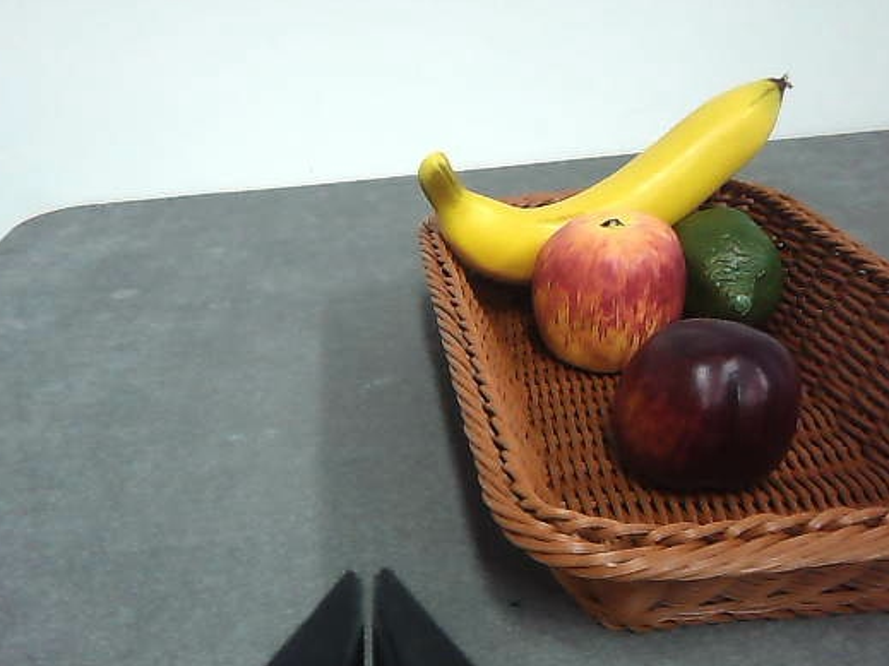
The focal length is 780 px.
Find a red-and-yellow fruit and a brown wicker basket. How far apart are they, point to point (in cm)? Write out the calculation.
Red-and-yellow fruit: at (608, 281), depth ≈ 34.1 cm
Brown wicker basket: at (804, 543), depth ≈ 20.4 cm
Offset in the image plane ≈ 9.1 cm
Depth offset = 34.1 − 20.4 = 13.7 cm
Total distance = √(offset in the image plane² + depth offset²) = √(9.1² + 13.7²) = 16.4 cm
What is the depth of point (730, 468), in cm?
28.2
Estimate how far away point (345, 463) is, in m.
0.349
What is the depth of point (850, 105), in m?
0.714
